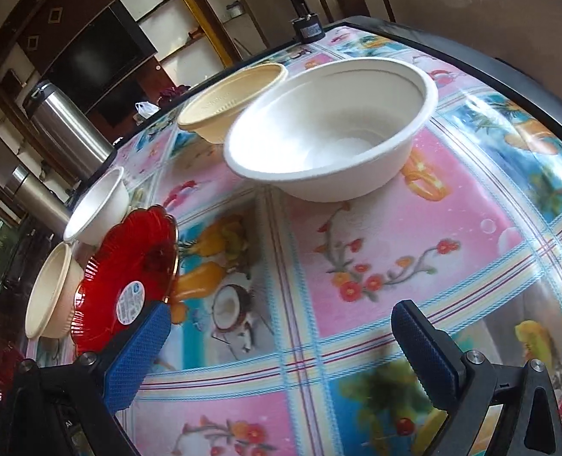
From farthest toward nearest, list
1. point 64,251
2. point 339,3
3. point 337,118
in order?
point 339,3
point 64,251
point 337,118

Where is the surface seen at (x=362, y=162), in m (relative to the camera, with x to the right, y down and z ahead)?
(0.034, -0.027, 0.105)

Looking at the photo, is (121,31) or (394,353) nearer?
(394,353)

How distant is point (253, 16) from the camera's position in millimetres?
1562

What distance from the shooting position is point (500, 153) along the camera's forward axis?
0.408 feet

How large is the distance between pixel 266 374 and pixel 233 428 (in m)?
0.037

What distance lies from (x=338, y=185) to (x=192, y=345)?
0.128m

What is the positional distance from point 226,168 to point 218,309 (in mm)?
146

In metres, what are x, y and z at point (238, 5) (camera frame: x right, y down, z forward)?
(-0.331, -1.717, 1.484)

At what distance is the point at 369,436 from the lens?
3.23 inches

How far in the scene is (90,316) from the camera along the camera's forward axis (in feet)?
0.598

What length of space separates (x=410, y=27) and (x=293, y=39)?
262 millimetres

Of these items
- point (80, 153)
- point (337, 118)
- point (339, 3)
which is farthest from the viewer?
point (339, 3)

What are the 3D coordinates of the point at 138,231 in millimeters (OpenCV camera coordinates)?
(-132, 4, 220)

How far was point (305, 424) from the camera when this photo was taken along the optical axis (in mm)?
97

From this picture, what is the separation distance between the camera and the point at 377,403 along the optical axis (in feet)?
0.296

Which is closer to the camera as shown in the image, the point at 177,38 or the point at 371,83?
the point at 371,83

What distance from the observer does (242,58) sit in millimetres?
1875

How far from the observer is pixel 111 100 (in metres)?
1.875

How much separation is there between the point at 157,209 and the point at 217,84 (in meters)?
0.205

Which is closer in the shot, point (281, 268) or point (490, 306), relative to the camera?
point (490, 306)

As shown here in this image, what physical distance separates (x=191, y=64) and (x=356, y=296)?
242.6cm

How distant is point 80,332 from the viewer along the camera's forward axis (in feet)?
0.547
